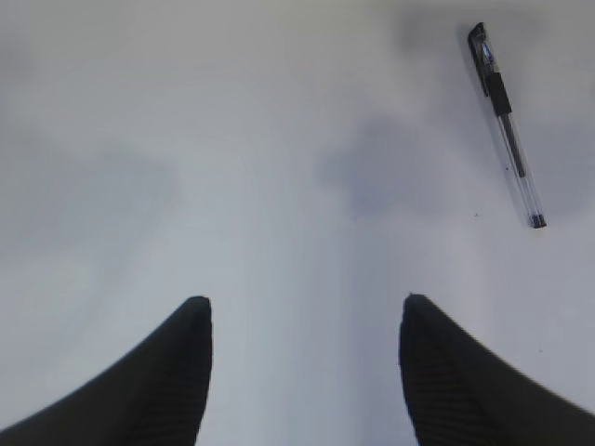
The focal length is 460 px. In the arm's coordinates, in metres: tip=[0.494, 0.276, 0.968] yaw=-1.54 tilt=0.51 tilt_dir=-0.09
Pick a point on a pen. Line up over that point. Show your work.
Pen: pixel (507, 121)
Where the gripper would land: (284, 292)
Offset right in the image ≈ 0.157 m
Offset up in the image ≈ 0.120 m
Image right, in the arm's axes = (cos(yaw), sin(yaw)) = (cos(-1.54), sin(-1.54)) = (0.031, -1.000)
Image up, in the arm's axes = (-sin(yaw), cos(yaw)) = (1.000, 0.031)
Move = offset right * image right + offset up * image up = 0.157 * (0.031, -1.000) + 0.120 * (1.000, 0.031) = (0.125, -0.153) m
Target = tip + move = (0.494, 0.276) + (0.125, -0.153) = (0.619, 0.123) m
Distance to move = sqrt(0.125^2 + (-0.153)^2) = 0.198 m
Lined up before moving (within 0.02 m)? 0.198 >= 0.02, so no
